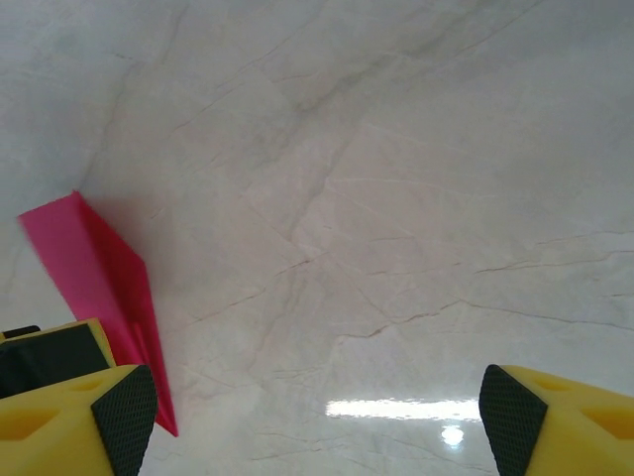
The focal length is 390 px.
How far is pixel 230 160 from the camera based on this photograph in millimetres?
238

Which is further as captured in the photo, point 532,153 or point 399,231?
point 399,231

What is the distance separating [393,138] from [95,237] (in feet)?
0.79

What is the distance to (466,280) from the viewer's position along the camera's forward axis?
0.18 metres

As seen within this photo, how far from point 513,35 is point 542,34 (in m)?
0.01

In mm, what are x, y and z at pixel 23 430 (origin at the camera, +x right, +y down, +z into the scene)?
(-54, 36, 72)

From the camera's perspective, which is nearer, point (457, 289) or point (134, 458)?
point (134, 458)

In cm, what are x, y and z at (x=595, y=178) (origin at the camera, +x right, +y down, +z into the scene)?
(11.3, -2.4, 15.3)

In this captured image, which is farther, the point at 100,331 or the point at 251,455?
the point at 251,455

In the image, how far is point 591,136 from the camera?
15.2 centimetres

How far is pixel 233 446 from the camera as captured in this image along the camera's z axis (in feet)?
0.87

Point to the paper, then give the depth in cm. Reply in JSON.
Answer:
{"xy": [99, 273], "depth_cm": 29.6}

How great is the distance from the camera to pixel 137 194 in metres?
0.28

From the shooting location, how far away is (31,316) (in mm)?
378

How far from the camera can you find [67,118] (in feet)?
1.02

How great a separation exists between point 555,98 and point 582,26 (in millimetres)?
27

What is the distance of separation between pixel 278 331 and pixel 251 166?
0.10 meters

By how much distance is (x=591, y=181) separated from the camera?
154 millimetres
